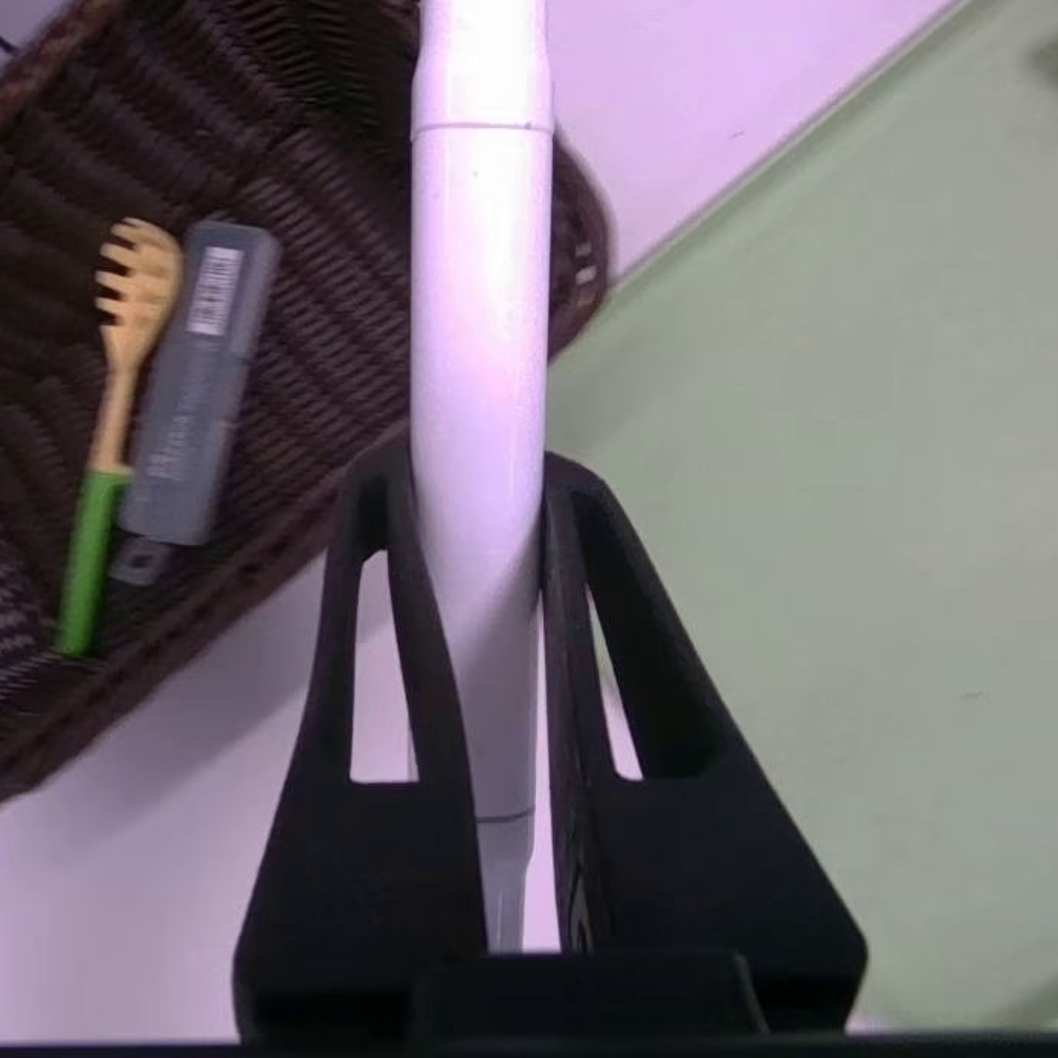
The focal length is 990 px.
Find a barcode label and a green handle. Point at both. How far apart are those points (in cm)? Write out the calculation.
Barcode label: pixel (217, 277), depth ≈ 38.5 cm
Green handle: pixel (103, 483), depth ≈ 39.0 cm
Gap in the image plane ≈ 9.3 cm
Depth gap = 39.0 - 38.5 = 0.5 cm
Total distance = √(gap in the image plane² + depth gap²) = √(9.3² + 0.5²) = 9.3 cm
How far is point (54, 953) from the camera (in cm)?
41.9
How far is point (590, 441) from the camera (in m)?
0.36
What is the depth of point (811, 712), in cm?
32.7
